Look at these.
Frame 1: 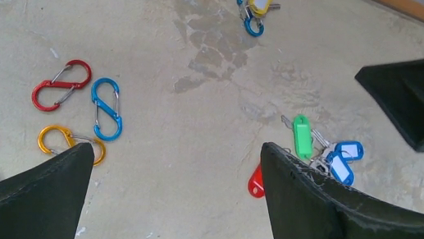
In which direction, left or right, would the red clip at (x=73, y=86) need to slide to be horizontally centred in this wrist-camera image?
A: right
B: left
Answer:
A
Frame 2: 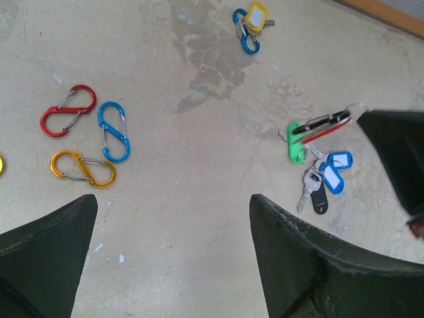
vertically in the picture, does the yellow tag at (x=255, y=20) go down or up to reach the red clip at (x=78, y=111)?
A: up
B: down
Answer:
B
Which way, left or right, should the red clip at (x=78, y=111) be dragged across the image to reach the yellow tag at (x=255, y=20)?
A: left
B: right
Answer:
B
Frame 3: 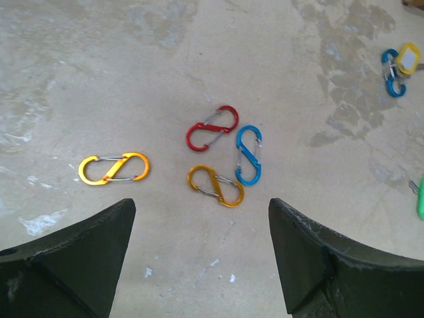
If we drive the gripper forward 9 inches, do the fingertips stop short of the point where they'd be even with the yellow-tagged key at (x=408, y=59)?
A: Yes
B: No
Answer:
B
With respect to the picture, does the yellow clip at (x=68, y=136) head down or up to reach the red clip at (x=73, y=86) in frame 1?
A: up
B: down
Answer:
A
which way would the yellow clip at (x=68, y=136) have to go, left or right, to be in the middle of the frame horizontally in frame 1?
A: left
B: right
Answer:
B
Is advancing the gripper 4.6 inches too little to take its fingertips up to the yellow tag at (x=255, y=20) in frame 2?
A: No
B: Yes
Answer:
B
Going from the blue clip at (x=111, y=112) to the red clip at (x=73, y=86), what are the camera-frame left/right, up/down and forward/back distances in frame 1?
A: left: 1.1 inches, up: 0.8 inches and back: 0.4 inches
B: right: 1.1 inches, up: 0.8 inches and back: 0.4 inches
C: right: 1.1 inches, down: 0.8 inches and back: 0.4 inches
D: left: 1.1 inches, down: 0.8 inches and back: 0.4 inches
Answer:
A
